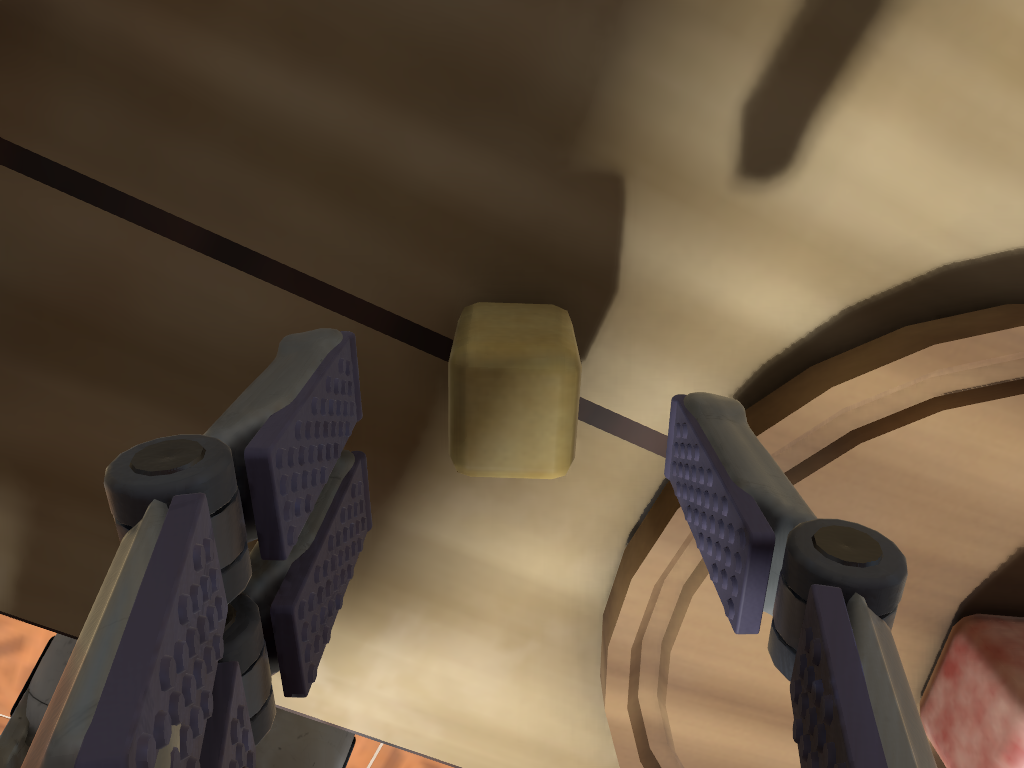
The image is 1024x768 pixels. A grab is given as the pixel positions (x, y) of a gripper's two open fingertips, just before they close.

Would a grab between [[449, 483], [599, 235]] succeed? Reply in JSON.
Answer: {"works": true}

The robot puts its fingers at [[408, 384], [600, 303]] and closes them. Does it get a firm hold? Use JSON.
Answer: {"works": true}

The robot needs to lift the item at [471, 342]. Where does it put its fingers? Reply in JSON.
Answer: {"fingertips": [[412, 365], [612, 370]]}

